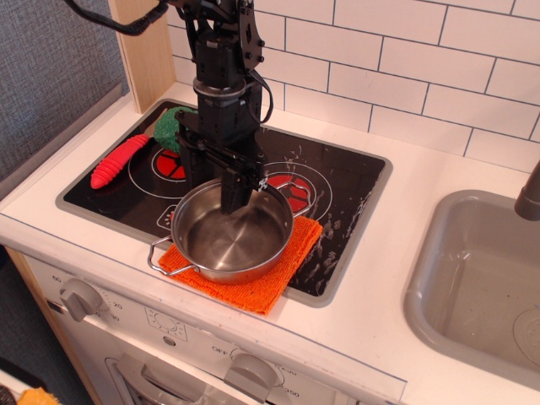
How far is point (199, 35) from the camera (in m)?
0.366
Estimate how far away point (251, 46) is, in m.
0.369
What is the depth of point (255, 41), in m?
0.372
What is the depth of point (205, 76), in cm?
37.4
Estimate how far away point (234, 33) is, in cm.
37.3
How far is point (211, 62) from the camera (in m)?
0.365
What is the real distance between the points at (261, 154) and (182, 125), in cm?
8.8
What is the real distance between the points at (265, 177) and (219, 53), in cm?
9.9
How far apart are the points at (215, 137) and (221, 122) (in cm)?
1.6
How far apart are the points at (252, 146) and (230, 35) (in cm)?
8.4
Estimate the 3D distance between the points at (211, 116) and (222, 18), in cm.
7.9
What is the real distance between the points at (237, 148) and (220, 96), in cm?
4.5
